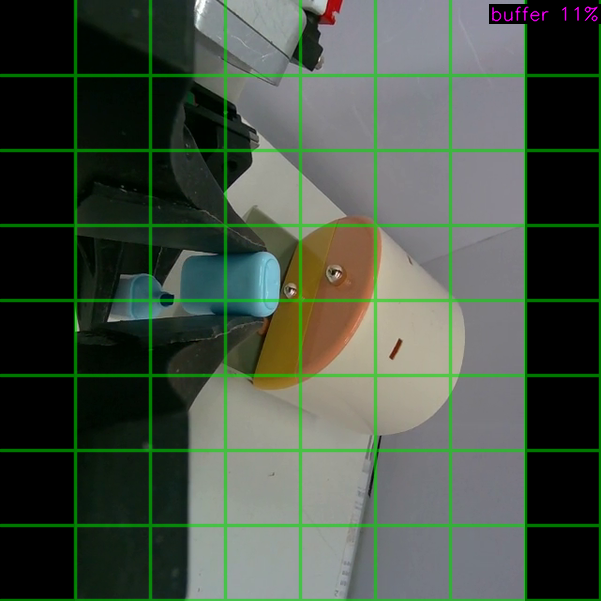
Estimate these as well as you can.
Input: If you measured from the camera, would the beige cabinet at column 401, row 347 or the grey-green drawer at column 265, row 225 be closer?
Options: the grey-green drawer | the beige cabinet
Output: the beige cabinet
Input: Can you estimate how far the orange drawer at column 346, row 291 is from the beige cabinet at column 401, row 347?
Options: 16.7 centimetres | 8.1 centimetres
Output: 8.1 centimetres
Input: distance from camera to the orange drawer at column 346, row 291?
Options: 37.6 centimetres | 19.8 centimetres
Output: 37.6 centimetres
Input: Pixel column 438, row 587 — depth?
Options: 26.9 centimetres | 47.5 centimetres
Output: 47.5 centimetres
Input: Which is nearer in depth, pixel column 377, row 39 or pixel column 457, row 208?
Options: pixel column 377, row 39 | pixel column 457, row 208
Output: pixel column 377, row 39
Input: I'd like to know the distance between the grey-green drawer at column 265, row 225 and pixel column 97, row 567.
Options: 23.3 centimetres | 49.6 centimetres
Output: 49.6 centimetres
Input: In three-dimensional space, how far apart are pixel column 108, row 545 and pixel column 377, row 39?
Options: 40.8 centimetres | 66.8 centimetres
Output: 66.8 centimetres
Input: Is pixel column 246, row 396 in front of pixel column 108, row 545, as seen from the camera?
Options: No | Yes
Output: No
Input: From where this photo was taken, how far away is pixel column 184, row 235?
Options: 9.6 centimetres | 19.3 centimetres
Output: 9.6 centimetres
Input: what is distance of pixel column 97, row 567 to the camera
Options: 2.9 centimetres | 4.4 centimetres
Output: 2.9 centimetres
